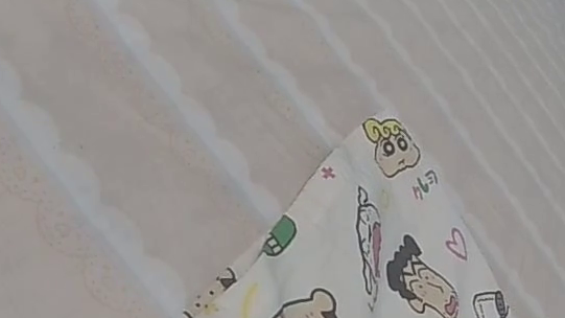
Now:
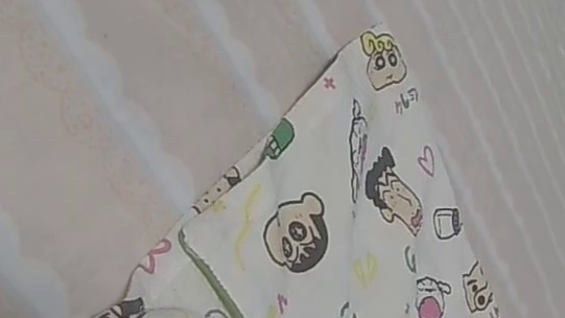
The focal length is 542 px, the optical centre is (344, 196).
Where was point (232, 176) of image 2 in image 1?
[226, 277]
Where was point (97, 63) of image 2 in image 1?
[74, 173]
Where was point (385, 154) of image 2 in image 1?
[408, 242]
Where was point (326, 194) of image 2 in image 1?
[337, 288]
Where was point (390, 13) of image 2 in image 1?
[397, 99]
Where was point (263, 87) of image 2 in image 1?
[258, 185]
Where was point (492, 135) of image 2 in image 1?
[535, 212]
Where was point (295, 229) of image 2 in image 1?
out of view
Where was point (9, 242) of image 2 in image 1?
out of view
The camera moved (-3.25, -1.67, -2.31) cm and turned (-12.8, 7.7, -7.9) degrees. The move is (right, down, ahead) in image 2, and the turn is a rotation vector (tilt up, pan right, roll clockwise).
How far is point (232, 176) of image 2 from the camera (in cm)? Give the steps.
Same point in image 1: (226, 277)
Lens distortion: small
With the camera's turn undone = (226, 277) rotated by (12.8, -7.7, 7.9) degrees = (146, 133)
Parallax in x = 146 - 232 = -86 px
Pixels from centre = 146 - 344 = -198 px
Depth = (focal length · move right - pixels from centre · move ahead) / parallax = (542 · (-3.25) - (-198) · (-2.31)) / (-86) = (-1761.5 - 457.38) / (-86) = -2218.88 / (-86) = 25.8 cm
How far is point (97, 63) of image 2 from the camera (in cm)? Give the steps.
Same point in image 1: (74, 173)
Lens distortion: too large to triangulate
Depth ≈ 21.1 cm
